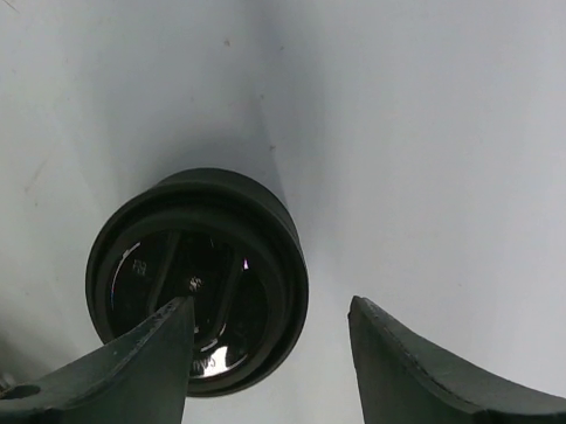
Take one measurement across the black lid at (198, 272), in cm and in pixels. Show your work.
True size ≈ 8.4 cm
Edge pixels: (110, 218), (299, 335)
Apparent size = √((299 − 110)² + (335 − 218)²) = 222 px
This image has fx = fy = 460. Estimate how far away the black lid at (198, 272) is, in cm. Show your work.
Depth = focal length × true size ÷ apparent size = 460 × 8.4 ÷ 222 = 17.4 cm
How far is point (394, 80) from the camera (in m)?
0.197
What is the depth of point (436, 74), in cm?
19.5
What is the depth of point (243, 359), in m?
0.172
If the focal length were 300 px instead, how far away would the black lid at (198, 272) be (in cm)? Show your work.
Depth = focal length × true size ÷ apparent size = 300 × 8.4 ÷ 222 = 11.4 cm
